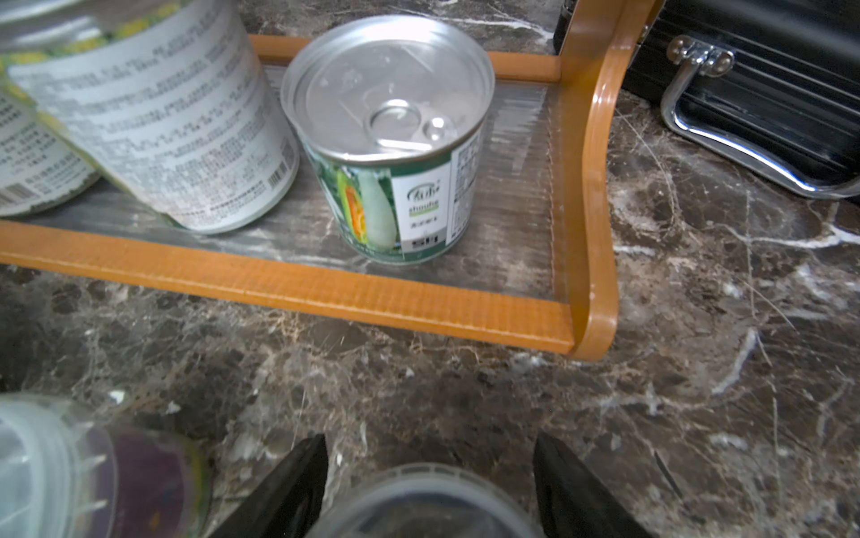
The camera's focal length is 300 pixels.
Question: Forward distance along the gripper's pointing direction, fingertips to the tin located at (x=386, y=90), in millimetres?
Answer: 61

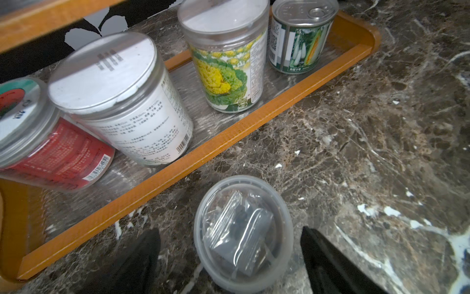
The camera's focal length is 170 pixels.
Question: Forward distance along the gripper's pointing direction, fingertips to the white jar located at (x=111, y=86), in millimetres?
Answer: 56

